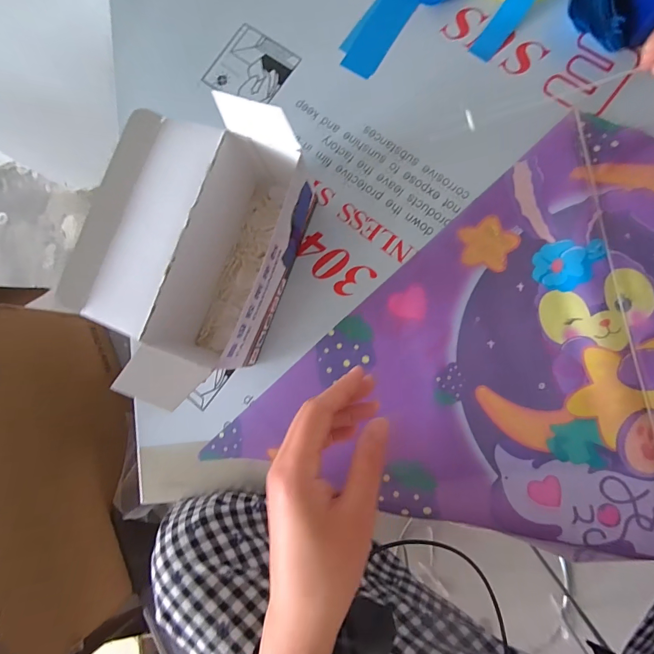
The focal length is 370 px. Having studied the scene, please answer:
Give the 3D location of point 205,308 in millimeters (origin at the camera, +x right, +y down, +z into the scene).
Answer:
(-139, -21, 426)

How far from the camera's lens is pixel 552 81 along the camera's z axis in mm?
402

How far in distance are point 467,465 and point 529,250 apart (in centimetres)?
23.7

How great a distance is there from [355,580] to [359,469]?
59 mm

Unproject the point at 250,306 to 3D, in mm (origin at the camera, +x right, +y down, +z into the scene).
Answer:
(-70, -19, 342)

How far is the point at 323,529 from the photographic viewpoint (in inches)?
8.01

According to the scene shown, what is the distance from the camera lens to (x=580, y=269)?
0.378m

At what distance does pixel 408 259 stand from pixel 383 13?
301 mm

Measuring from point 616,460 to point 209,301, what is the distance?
1.489 feet

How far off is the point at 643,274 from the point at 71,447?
0.929 meters

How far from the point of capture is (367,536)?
8.44 inches

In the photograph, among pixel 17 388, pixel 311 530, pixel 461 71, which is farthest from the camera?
pixel 17 388

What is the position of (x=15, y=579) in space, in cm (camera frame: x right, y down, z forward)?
(-46.7, 37.7, 57.4)

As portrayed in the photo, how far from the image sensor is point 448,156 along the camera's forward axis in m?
0.416

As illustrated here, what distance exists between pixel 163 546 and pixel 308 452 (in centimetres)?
23.8

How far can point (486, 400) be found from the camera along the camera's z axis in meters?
0.387

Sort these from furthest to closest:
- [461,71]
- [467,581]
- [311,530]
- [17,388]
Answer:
[467,581]
[17,388]
[461,71]
[311,530]

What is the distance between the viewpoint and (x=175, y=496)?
44.2 centimetres

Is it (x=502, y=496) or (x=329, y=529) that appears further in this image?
(x=502, y=496)

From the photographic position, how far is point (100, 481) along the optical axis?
765 mm

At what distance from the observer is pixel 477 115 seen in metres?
0.417

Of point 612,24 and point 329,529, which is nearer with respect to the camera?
point 329,529

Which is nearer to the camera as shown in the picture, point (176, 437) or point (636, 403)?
point (636, 403)
